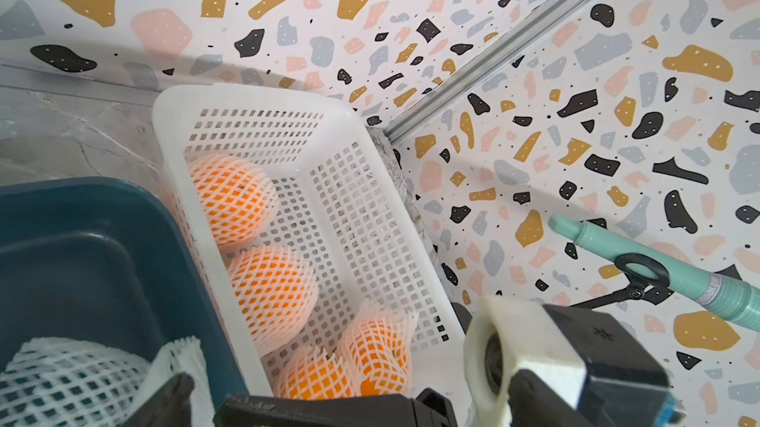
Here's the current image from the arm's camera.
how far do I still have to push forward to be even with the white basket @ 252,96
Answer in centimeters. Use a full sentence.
Depth-wise, along the approach, the white basket @ 252,96 lies in front of the fingers by 27.0 centimeters.
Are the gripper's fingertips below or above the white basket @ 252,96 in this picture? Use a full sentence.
In the picture, the gripper's fingertips are below the white basket @ 252,96.
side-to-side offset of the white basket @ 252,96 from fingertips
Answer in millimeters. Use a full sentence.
The lateral move that lines the hand up with the white basket @ 252,96 is 88 millimeters left.
